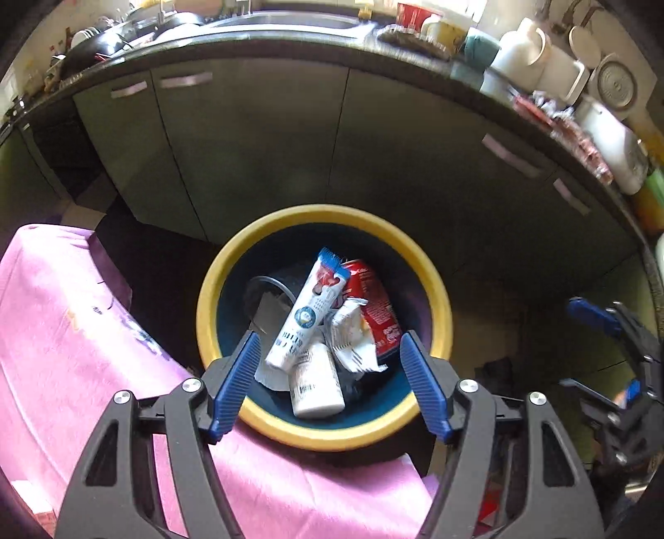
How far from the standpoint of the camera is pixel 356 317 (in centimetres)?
24.6

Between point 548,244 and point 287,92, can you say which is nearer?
point 287,92

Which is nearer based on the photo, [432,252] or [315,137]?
[315,137]

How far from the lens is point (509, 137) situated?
0.985 feet

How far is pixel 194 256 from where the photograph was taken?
0.873 meters

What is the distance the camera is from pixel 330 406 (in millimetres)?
200

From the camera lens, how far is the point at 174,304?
788mm

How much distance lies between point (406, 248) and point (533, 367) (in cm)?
116.2

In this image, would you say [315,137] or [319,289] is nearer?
[319,289]

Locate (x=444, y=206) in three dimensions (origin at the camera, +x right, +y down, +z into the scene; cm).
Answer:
(24.4, -13.9, 49.3)

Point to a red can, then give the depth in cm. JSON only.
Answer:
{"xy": [374, 299], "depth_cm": 27.8}

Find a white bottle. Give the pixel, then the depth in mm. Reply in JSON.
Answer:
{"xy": [316, 386], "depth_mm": 206}

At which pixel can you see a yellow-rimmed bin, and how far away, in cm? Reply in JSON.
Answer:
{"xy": [324, 214], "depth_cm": 26.4}

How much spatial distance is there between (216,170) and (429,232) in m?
0.544

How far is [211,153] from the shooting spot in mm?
508

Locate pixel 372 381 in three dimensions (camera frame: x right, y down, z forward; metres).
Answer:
(0.045, 0.118, 0.254)

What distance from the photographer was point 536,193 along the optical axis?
0.365 meters

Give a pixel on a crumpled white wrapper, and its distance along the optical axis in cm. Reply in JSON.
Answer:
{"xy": [353, 332], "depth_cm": 24.4}

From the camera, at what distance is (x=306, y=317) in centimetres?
23.0

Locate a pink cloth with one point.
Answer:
(62, 332)

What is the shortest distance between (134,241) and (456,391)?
120.8 cm

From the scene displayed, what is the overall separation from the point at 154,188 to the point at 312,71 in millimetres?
661
